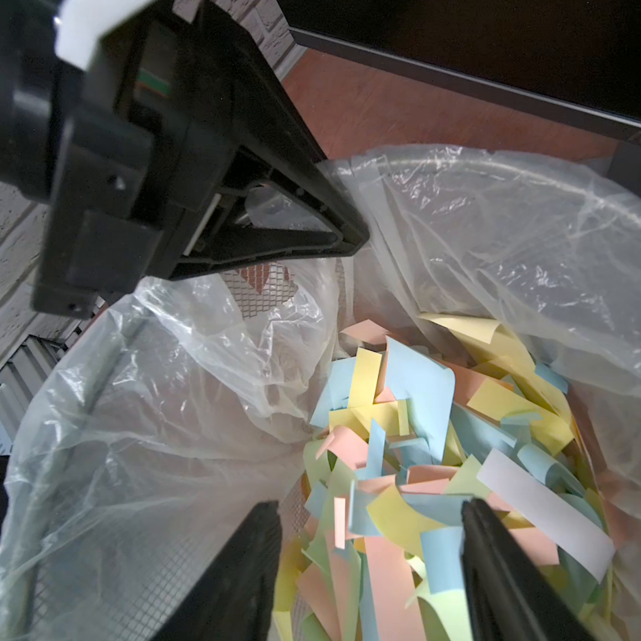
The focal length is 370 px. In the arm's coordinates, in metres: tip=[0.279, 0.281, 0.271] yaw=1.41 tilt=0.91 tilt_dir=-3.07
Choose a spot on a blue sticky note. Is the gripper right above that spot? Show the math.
Blue sticky note: at (442, 542)
Spot straight below the gripper: (429, 507)
Offset right in the picture ≈ 0.007 m
Offset up in the picture ≈ -0.012 m
Picture right, in the arm's axes = (cos(yaw), sin(yaw)) = (cos(1.41), sin(1.41)) = (0.160, 0.987)
Picture up, in the arm's axes = (-sin(yaw), cos(yaw)) = (-0.987, 0.160)
Move = offset right × picture right + offset up × picture up = 0.007 × (0.160, 0.987) + (-0.012) × (-0.987, 0.160) = (0.013, 0.005) m
Goal = tip + move = (0.279, 0.281) + (0.013, 0.005) = (0.292, 0.286) m
Length of the move = √(0.013² + 0.005²) = 0.014 m
Lined up (within 0.02 m)? 0.014 < 0.02, so yes
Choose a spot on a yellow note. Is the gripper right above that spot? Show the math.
Yellow note: at (369, 360)
Spot straight below the gripper: (429, 507)
Offset right in the picture ≈ -0.035 m
Offset up in the picture ≈ 0.073 m
Picture right, in the arm's axes = (cos(yaw), sin(yaw)) = (cos(1.41), sin(1.41)) = (0.160, 0.987)
Picture up, in the arm's axes = (-sin(yaw), cos(yaw)) = (-0.987, 0.160)
Move = offset right × picture right + offset up × picture up = -0.035 × (0.160, 0.987) + 0.073 × (-0.987, 0.160) = (-0.078, -0.023) m
Goal = tip + move = (0.279, 0.281) + (-0.078, -0.023) = (0.201, 0.258) m
Length of the move = √((-0.078)² + (-0.023)²) = 0.081 m
Lined up (within 0.02 m)? 0.081 ≥ 0.02, so no
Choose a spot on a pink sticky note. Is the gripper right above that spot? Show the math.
Pink sticky note: at (398, 618)
Spot straight below the gripper: (429, 507)
Offset right in the picture ≈ -0.014 m
Offset up in the picture ≈ -0.040 m
Picture right, in the arm's axes = (cos(yaw), sin(yaw)) = (cos(1.41), sin(1.41)) = (0.160, 0.987)
Picture up, in the arm's axes = (-sin(yaw), cos(yaw)) = (-0.987, 0.160)
Move = offset right × picture right + offset up × picture up = -0.014 × (0.160, 0.987) + (-0.040) × (-0.987, 0.160) = (0.037, -0.020) m
Goal = tip + move = (0.279, 0.281) + (0.037, -0.020) = (0.316, 0.261) m
Length of the move = √(0.037² + (-0.020)²) = 0.042 m
Lined up (within 0.02 m)? 0.042 ≥ 0.02, so no
